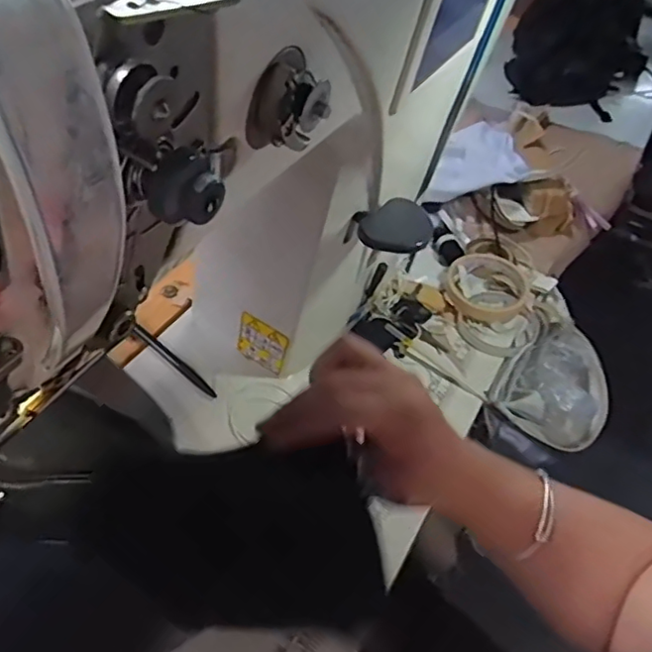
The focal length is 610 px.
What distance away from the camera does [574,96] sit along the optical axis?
3.309 ft

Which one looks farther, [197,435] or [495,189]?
[495,189]

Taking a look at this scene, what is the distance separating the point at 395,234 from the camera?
432 mm

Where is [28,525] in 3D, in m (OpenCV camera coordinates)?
(-0.130, 0.087, 0.268)

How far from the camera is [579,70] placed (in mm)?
967

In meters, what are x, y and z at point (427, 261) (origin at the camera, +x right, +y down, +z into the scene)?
(0.120, -0.077, 0.723)

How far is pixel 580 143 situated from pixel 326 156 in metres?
0.635

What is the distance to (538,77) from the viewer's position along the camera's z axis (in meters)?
1.016

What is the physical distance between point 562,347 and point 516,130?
0.393 meters

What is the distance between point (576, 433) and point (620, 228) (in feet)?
5.045

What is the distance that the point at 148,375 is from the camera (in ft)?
1.753

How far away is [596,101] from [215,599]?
3.234 feet

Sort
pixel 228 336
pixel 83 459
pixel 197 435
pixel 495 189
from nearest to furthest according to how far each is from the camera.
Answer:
pixel 83 459, pixel 197 435, pixel 228 336, pixel 495 189

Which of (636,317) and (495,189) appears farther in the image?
(636,317)

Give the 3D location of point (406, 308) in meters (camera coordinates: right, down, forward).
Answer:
(0.085, -0.018, 0.642)

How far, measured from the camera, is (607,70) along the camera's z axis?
1.006 meters

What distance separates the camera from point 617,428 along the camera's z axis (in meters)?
1.301

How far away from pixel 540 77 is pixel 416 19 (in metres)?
0.809

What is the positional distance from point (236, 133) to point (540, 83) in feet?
3.110

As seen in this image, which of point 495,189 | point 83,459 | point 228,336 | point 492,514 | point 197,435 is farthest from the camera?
point 495,189

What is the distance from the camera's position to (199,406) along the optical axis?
534 millimetres

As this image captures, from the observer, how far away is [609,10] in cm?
91.7

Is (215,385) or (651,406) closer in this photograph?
(215,385)
